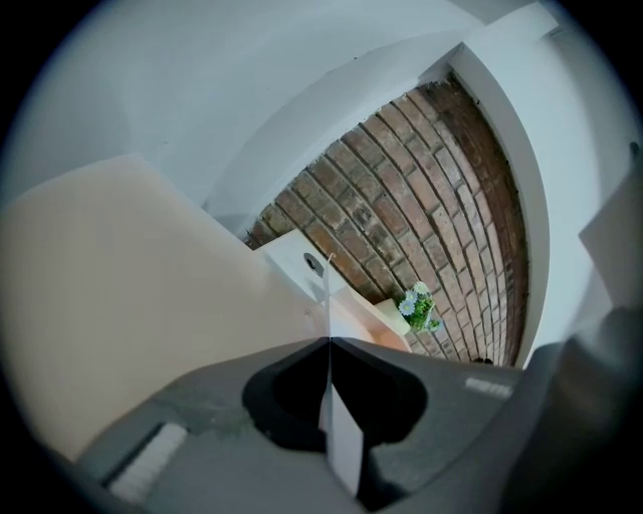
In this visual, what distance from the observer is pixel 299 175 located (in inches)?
13.52

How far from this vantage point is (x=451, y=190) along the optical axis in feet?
1.07

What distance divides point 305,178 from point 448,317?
2.225 feet

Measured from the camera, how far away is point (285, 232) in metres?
0.39

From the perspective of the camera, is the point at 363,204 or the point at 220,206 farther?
the point at 363,204

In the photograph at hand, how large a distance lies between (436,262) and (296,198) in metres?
0.44

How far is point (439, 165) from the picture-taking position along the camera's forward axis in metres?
0.31

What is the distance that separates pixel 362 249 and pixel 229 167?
0.34m

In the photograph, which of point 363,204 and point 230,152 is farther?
point 363,204

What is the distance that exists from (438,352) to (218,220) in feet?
3.04

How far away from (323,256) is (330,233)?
65mm

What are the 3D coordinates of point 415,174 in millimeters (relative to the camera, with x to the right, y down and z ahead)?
(232, -220, 324)

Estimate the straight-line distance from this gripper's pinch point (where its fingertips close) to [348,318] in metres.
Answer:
0.14

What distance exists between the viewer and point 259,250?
0.19 metres

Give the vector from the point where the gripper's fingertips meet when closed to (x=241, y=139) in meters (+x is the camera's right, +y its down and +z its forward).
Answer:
(-0.119, -0.216, 0.046)

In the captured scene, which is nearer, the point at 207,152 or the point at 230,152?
the point at 207,152

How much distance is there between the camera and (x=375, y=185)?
1.120ft

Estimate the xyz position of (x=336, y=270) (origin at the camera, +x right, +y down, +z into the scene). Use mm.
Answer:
(32, 29, 419)

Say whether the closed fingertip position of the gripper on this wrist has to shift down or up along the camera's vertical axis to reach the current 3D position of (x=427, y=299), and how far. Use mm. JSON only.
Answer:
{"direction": "down", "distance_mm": 44}

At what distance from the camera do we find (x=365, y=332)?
0.27 m

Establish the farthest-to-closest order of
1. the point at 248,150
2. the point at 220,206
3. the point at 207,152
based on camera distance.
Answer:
the point at 220,206, the point at 248,150, the point at 207,152

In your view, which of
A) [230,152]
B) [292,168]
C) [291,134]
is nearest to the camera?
[230,152]

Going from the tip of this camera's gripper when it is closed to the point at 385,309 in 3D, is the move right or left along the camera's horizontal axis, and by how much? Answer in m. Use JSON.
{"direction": "right", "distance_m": 0.155}

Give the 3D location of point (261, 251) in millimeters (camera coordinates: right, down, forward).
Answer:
(-84, -11, 193)

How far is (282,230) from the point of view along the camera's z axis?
15.41 inches

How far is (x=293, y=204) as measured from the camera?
1.208 feet

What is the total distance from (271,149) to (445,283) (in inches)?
23.25
